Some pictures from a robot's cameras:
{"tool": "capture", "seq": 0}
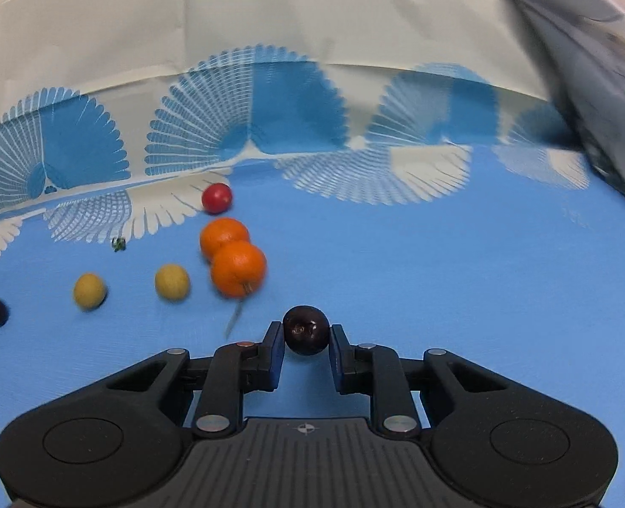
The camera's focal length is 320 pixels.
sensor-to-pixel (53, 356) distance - 16.4 centimetres
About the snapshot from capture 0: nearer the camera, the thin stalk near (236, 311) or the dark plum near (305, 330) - the dark plum
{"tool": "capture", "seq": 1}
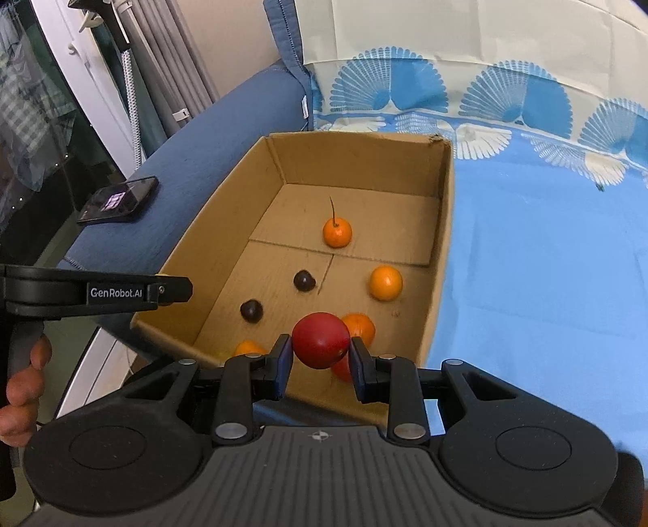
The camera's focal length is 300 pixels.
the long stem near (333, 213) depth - 40.9 centimetres
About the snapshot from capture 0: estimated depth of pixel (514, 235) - 26.1 centimetres
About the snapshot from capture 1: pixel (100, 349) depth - 92.5 centimetres
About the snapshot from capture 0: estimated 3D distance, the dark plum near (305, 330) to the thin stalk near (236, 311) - 8.2 centimetres
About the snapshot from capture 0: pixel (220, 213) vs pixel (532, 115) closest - pixel (220, 213)
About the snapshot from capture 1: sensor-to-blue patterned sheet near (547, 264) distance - 33.7 centimetres
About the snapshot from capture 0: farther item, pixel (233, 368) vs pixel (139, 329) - pixel (139, 329)
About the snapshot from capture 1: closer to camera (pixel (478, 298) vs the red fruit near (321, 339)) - the red fruit near (321, 339)
